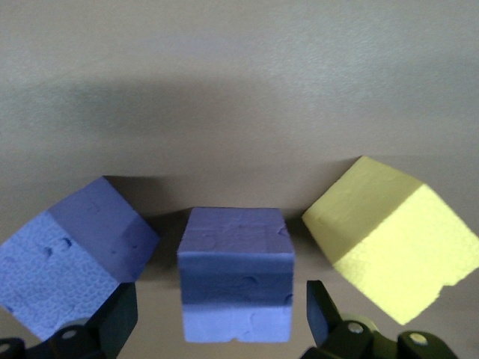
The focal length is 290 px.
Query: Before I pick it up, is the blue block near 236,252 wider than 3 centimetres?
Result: yes
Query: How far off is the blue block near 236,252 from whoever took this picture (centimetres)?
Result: 14.7 centimetres
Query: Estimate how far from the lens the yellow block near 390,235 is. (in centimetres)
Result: 13.5 centimetres
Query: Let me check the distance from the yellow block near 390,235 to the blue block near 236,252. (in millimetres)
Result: 74 millimetres
